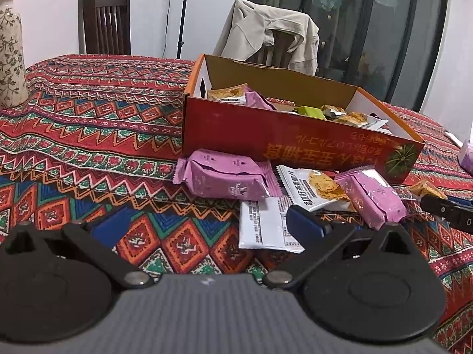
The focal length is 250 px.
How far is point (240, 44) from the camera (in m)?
1.173
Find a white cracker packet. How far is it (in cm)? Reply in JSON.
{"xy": [310, 189], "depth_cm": 22.4}
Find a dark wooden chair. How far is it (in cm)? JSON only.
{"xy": [106, 20], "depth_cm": 79.5}
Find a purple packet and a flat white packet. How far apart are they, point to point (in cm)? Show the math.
Purple packet: at (224, 177), depth: about 19.7 cm
Flat white packet: at (263, 223), depth: about 18.2 cm
Difference across the image: about 4.6 cm
Depth difference = 19.7 - 18.2 = 1.5 cm
Distance = sqrt(difference across the image^2 + depth difference^2) = sqrt(4.6^2 + 1.5^2) = 4.8 cm
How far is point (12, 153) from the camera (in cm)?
22.0
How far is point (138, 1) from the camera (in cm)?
110.3
